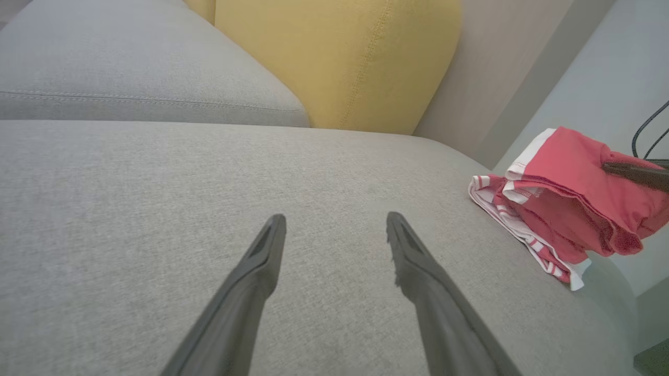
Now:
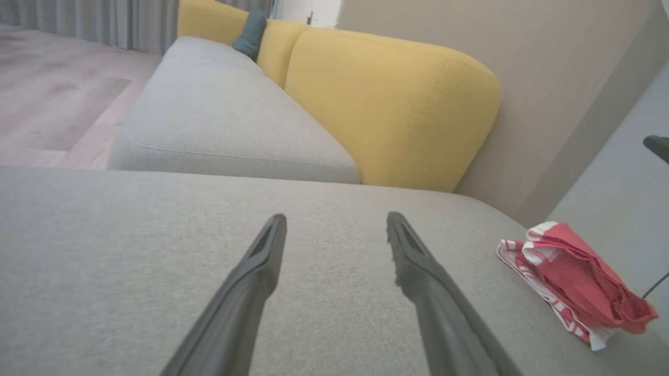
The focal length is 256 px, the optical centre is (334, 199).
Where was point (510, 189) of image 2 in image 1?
[471, 127]
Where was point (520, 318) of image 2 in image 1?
[500, 266]
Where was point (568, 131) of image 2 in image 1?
[533, 58]
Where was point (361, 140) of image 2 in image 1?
[308, 77]
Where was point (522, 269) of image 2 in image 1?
[500, 209]
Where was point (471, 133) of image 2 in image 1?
[431, 64]
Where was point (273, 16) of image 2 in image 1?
out of view
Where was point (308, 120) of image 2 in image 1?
[241, 56]
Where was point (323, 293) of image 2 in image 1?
hidden
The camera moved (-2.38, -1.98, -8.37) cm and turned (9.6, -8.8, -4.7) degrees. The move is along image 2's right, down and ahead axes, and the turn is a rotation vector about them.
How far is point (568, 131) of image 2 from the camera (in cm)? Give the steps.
Same point in image 1: (533, 58)
Lens distortion: too large to triangulate
Depth by eye ~ 59.4 cm
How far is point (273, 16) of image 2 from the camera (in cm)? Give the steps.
Same point in image 1: out of view, so can't triangulate
Depth by eye ~ 301.4 cm
